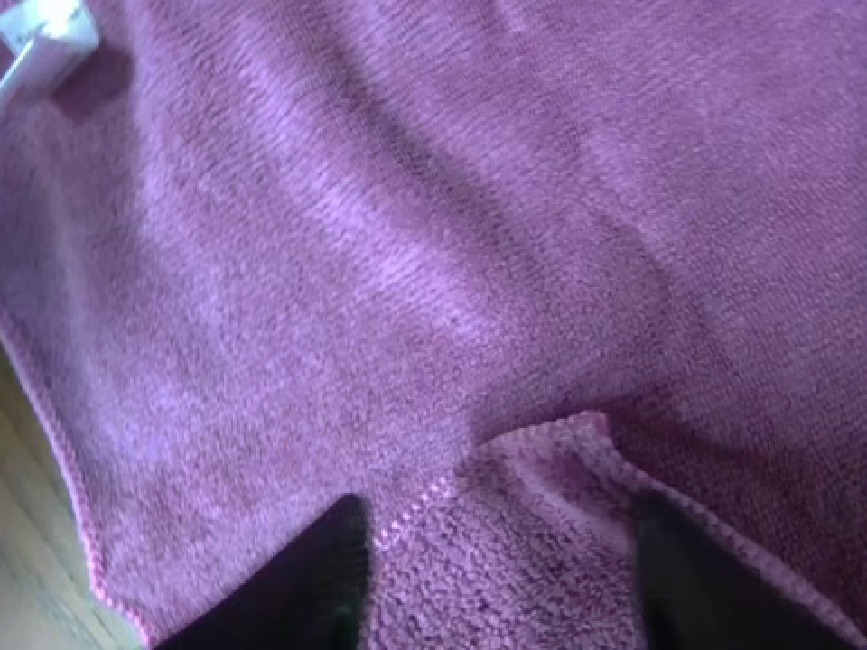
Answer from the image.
The in-plane displacement between the gripper axis and the small white tag amounts to 10.9 cm left and 7.8 cm up.
The remaining forward travel before the fingers are even with the small white tag is 8.4 cm.
Measured in the wrist cam image, the cloth seen at <365, 232>'s vertical distance from the end effector's aim line is 3.5 cm up.
Measured against the claw, the cloth seen at <365, 232> lies left.
